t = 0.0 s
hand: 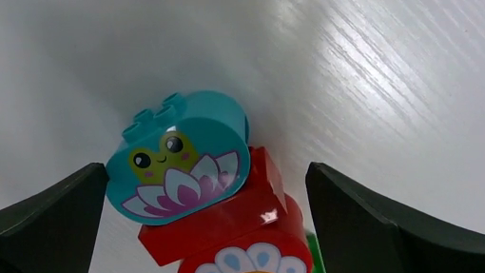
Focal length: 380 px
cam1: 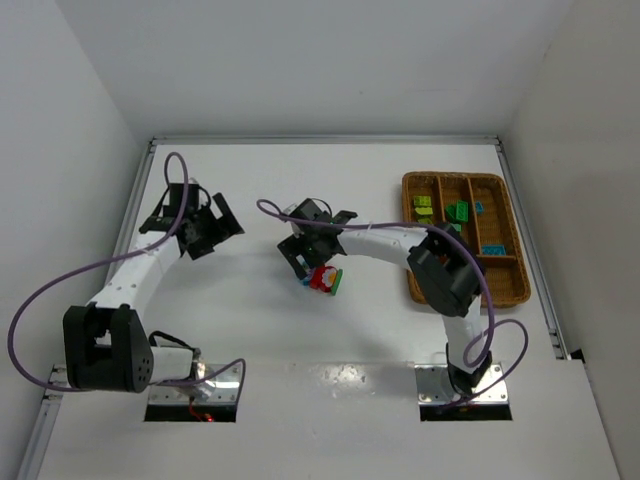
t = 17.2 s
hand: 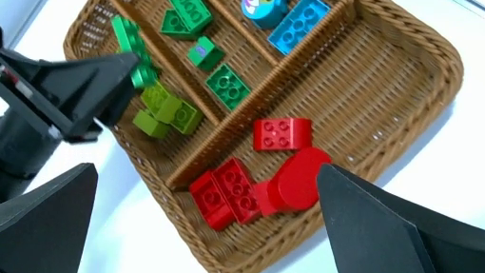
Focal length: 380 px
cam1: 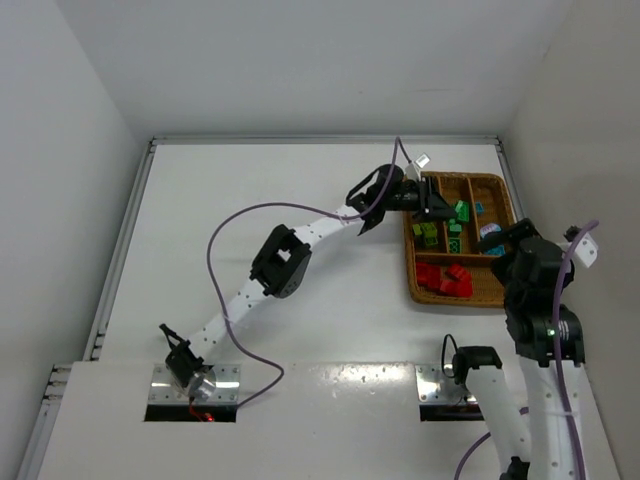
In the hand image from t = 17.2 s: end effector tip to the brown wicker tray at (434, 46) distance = 24.5 centimeters
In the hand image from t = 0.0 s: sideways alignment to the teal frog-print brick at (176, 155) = left 1.1 centimeters
